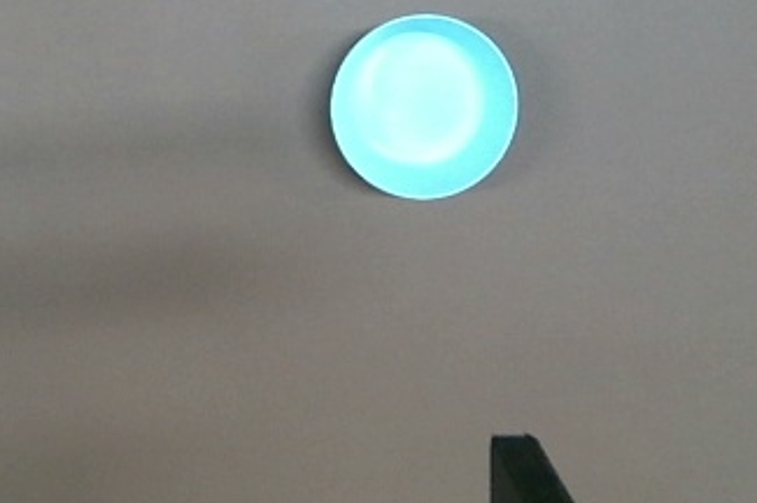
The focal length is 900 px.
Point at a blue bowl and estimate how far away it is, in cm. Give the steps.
Position in the image: (427, 87)
Edges: (331, 107), (518, 107)
Size in the image = 518 - 331 = 187 px
True size ≈ 12.2 cm
Distance = focal length * true size / size in the image = 900 * 12.2 / 187 = 58.7 cm
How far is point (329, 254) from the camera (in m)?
0.64
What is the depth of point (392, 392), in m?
0.65
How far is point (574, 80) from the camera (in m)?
0.61
